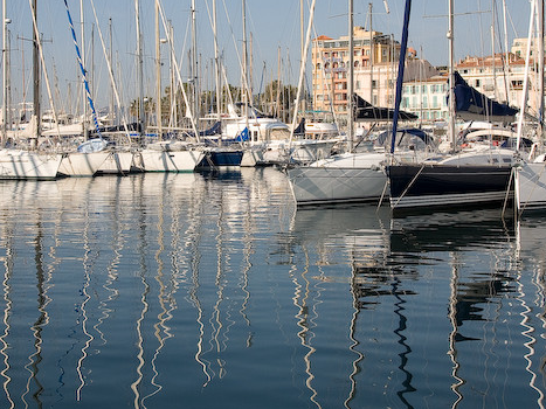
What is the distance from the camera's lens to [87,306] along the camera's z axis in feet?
42.1

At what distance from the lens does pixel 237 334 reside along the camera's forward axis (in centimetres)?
1119

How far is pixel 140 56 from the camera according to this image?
59.2 metres

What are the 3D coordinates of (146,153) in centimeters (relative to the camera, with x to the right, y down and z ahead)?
(-741, -299, 5139)

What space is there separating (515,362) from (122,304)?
19.1 feet

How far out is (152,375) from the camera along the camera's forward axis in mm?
9337

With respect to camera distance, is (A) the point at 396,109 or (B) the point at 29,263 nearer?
(B) the point at 29,263

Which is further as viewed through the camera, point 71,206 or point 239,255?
point 71,206

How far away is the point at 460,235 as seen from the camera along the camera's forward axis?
21350 mm

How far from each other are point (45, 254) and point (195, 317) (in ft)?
23.8

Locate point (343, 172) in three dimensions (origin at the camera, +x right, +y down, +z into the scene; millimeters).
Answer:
(2147, -996, 27042)

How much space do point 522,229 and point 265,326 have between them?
497 inches

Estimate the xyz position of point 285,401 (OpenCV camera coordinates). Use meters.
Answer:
(0.12, 1.86, 8.56)

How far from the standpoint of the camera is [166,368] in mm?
9604

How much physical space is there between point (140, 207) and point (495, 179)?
11.8 meters

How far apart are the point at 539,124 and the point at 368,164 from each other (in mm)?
5661

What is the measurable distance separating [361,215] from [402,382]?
54.1 feet

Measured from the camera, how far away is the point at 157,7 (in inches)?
2167

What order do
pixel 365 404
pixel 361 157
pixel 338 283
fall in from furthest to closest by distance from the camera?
1. pixel 361 157
2. pixel 338 283
3. pixel 365 404

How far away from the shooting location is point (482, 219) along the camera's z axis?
25.0 meters

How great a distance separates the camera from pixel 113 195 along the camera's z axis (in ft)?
116

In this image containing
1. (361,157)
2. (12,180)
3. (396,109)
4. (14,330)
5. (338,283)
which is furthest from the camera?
(12,180)
